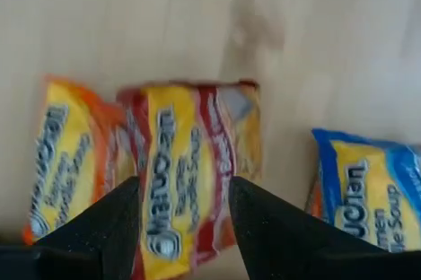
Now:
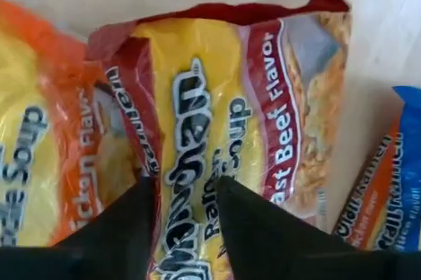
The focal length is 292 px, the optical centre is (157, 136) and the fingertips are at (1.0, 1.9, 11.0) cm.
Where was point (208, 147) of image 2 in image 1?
[175, 150]
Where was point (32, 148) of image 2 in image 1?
[83, 156]
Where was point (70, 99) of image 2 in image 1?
[104, 131]
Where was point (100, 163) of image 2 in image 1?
[116, 165]
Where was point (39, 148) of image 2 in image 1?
[86, 156]
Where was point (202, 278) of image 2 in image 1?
[174, 244]
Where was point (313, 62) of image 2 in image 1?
[238, 113]
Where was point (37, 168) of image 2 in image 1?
[84, 167]
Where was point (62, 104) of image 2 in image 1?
[100, 134]
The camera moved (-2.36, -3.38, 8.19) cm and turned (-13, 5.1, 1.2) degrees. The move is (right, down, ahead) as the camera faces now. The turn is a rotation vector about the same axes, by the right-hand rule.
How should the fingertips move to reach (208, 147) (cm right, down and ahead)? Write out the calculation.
Same point in image 1: (175, 150)
Lens distortion: small
Without the rotation = (175, 150) rotated by (13, -5.1, -1.2) degrees = (149, 83)
Shift in y = 83 - 147 = -64 px
Pixels from centre = 83 - 136 = -53 px
Depth = (focal length * move down - pixels from centre * move ahead) / shift = (292 * (-3.38) - (-53) * 8.19) / (-64) = (-986.96 - (-434.07)) / (-64) = -552.89 / (-64) = 8.6 cm
Right of the camera = (x - centre x) * depth / focal length = (208 - 157) * 8.6 / 292 = 1.5 cm
Down from the camera = (y - centre y) * depth / focal length = (147 - 136) * 8.6 / 292 = 0.3 cm
From the fingertips = (right, down, depth) - fingertips = (1.5, 0.3, 8.6) - (1.0, 1.9, 11.0) = (0.5, -1.6, -2.4) cm
Would the fingertips close on that exact spot? no
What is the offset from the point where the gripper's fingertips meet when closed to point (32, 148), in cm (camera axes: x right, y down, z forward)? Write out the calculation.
Same point in image 1: (83, 156)
Lens distortion: small
Without the rotation = (83, 156) rotated by (13, -5.1, -1.2) degrees = (53, 91)
Shift in y = 91 - 148 = -57 px
Pixels from centre = 91 - 136 = -45 px
Depth = (focal length * move down - pixels from centre * move ahead) / shift = (292 * (-3.38) - (-45) * 8.19) / (-57) = (-986.96 - (-368.55)) / (-57) = -618.41 / (-57) = 10.8 cm
Right of the camera = (x - centre x) * depth / focal length = (32 - 157) * 10.8 / 292 = -4.6 cm
Down from the camera = (y - centre y) * depth / focal length = (148 - 136) * 10.8 / 292 = 0.4 cm
From the fingertips = (right, down, depth) - fingertips = (-4.6, 0.4, 10.8) - (1.0, 1.9, 11.0) = (-5.6, -1.5, -0.2) cm
Would the fingertips close on that exact spot? no
